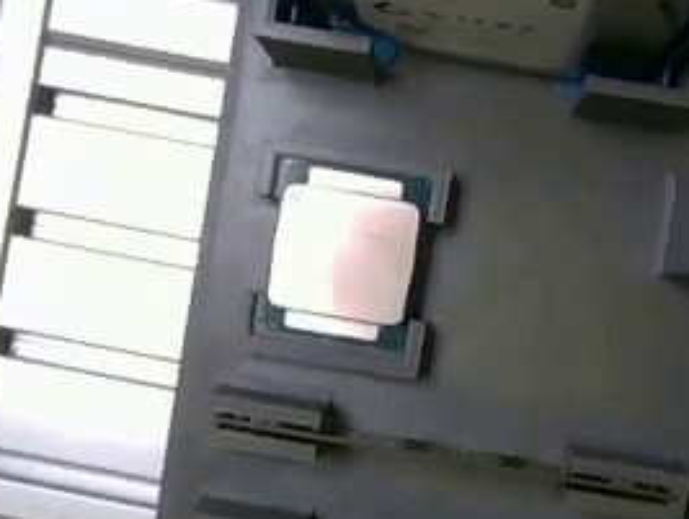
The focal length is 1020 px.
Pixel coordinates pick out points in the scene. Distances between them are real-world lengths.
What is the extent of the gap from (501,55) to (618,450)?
0.125 m

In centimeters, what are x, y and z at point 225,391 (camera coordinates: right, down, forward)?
(-3.5, 4.0, 30.5)

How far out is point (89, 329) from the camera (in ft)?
1.103

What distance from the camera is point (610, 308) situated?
311mm

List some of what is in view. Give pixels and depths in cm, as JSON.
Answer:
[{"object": "CPU", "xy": [347, 256], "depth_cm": 30.6}, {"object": "tray", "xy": [569, 352], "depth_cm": 31.1}]

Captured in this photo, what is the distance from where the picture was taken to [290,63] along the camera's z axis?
316mm

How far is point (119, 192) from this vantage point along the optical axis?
0.337m

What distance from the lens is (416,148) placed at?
319 millimetres

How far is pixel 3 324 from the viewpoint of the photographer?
0.339 metres

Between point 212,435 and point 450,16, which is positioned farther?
point 212,435

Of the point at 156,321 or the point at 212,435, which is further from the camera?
the point at 156,321

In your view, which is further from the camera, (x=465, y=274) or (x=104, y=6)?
(x=104, y=6)

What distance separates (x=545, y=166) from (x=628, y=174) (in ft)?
0.084

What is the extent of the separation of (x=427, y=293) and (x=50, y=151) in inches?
5.16

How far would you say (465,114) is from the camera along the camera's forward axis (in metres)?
0.318

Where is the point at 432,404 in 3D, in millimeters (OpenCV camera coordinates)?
(28, 45, 315)

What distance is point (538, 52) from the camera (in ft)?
0.949

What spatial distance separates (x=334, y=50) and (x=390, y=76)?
1.52 inches
